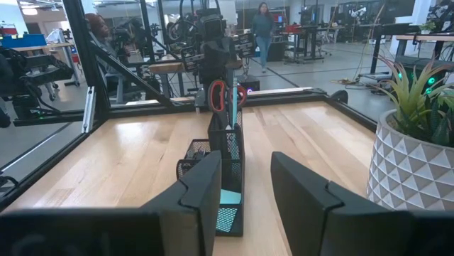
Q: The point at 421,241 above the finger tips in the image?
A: No.
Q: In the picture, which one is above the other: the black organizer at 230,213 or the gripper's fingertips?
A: In the picture, the gripper's fingertips are above the black organizer at 230,213.
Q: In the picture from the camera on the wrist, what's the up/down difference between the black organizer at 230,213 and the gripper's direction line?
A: Offset is 16.0 centimetres down.
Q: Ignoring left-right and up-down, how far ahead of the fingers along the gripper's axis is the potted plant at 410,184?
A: 10.7 centimetres or so.
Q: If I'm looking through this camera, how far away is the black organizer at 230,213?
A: About 30.7 centimetres from the camera.
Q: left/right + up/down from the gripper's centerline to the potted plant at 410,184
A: Adjust 18.3 centimetres to the right and 8.4 centimetres down.
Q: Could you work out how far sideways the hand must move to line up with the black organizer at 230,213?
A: 0.5 centimetres to the left, roughly.
